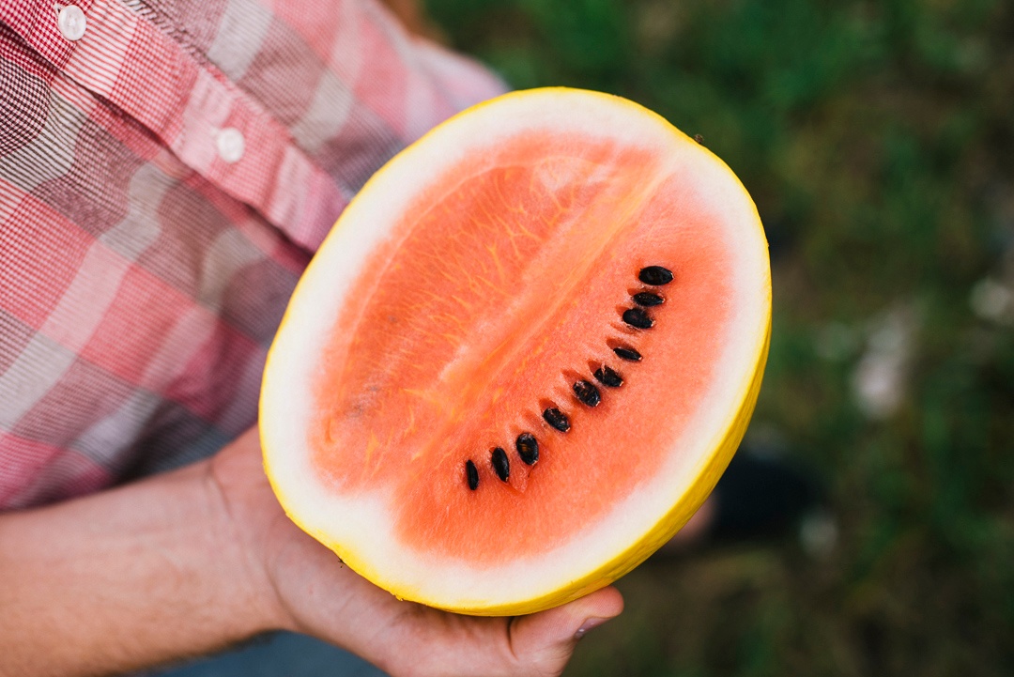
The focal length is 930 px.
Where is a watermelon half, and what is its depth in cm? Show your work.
Pixel: (519, 356)
Edge pixels: (349, 562), (698, 145)
Apparent size = sqrt((698 - 349)^2 + (562 - 145)^2) = 544 px
True size: about 17.5 cm
Distance from the camera = focal length * true size / apparent size = 930 * 17.5 / 544 = 29.9 cm
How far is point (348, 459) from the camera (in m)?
0.301
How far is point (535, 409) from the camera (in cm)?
29.7
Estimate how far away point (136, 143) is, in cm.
28.7
